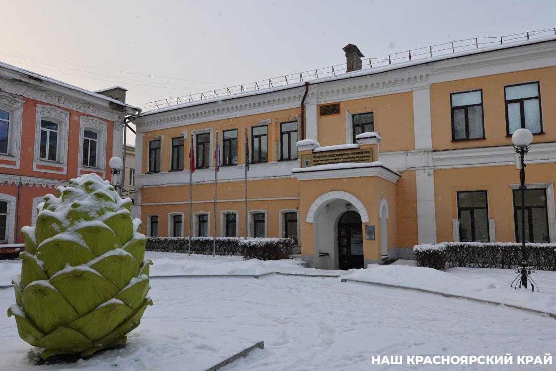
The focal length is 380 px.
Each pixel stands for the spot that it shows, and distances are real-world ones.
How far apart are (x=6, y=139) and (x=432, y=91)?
60.5ft

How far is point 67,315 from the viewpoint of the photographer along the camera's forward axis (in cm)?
344

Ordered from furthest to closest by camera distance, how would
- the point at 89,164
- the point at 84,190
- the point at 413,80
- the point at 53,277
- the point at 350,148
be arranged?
1. the point at 89,164
2. the point at 413,80
3. the point at 350,148
4. the point at 84,190
5. the point at 53,277

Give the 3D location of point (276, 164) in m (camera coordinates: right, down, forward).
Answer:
(-0.05, -1.02, 18.93)

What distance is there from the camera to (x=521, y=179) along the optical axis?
8.93 m

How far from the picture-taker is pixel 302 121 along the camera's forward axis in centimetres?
1842

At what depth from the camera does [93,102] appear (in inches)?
774

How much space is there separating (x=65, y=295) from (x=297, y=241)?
14.9 metres

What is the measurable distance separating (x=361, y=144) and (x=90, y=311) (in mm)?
11410

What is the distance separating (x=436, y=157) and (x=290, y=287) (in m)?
9.38

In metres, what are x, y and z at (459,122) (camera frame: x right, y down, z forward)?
(7.44, -2.59, 15.60)

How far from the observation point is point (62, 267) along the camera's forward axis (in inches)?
139

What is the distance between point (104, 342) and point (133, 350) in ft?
1.19

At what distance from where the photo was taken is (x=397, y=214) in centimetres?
1578

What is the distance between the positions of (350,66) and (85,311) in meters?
18.3

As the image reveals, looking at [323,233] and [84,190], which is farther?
[323,233]

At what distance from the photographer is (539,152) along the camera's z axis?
46.1ft

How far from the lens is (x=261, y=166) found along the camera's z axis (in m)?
19.3

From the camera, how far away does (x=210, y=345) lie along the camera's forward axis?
440cm

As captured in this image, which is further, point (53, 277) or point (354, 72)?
point (354, 72)

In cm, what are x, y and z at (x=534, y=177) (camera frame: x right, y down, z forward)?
(947, -30, 1409)

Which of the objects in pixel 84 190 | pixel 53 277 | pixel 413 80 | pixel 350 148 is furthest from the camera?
pixel 413 80

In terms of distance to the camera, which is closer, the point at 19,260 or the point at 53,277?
the point at 53,277
